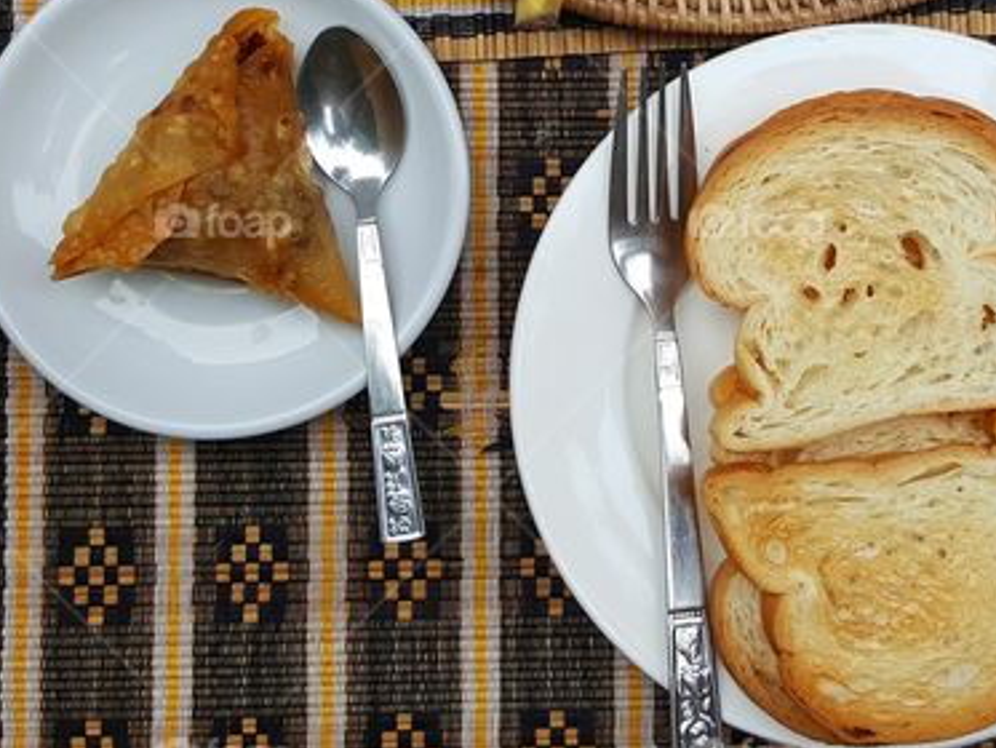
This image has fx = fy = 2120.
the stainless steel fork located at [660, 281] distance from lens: 57.4 centimeters.
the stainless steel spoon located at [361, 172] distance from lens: 57.9 centimeters.
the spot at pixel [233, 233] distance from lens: 56.5 centimeters.
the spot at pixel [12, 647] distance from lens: 60.6 centimeters.
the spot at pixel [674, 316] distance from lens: 58.3 centimeters.
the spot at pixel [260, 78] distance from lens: 58.0 centimeters.
